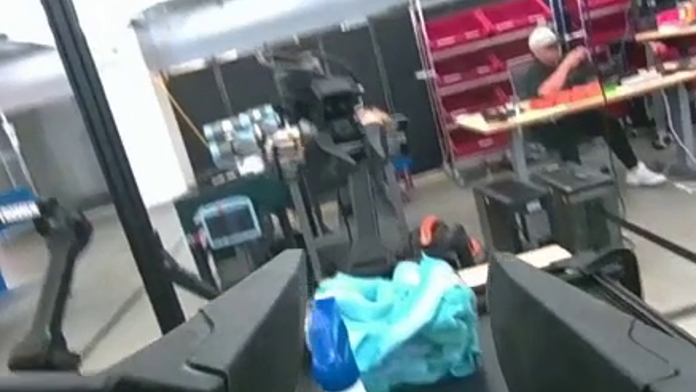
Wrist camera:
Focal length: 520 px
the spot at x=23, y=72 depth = 4102 mm.
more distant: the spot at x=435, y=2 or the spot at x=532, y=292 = The spot at x=435, y=2.
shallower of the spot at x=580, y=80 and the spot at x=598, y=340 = The spot at x=598, y=340.
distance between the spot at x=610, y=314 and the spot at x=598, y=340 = 9 mm.
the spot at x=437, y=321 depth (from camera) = 715 mm.
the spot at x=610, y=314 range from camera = 76 mm.
